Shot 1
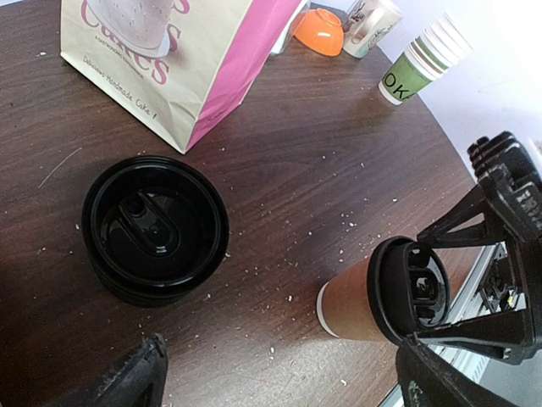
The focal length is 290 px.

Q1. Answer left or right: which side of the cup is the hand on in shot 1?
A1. left

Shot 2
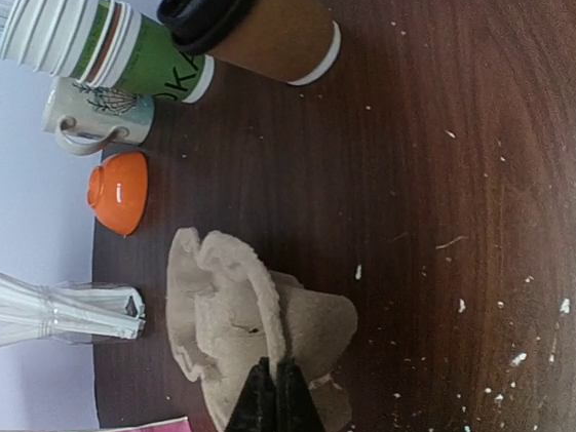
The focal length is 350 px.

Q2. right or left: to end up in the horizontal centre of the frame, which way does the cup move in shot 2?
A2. right

